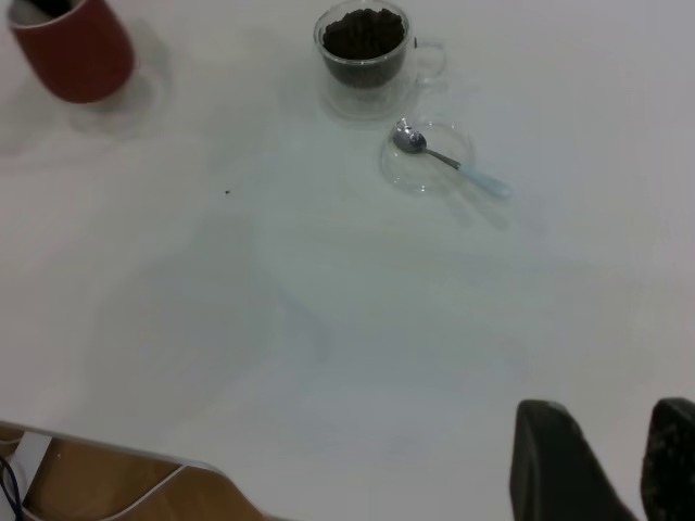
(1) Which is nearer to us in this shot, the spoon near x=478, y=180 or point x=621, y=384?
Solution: Point x=621, y=384.
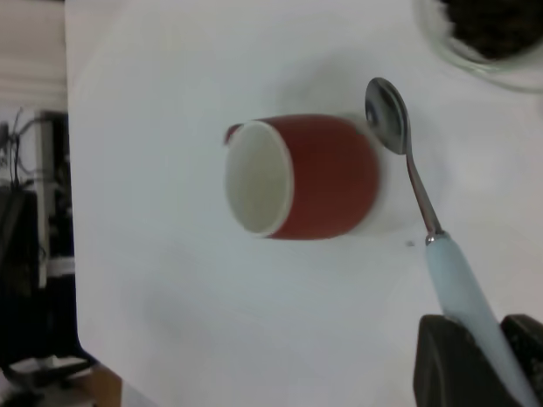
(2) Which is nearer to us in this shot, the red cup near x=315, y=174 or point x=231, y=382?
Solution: The red cup near x=315, y=174.
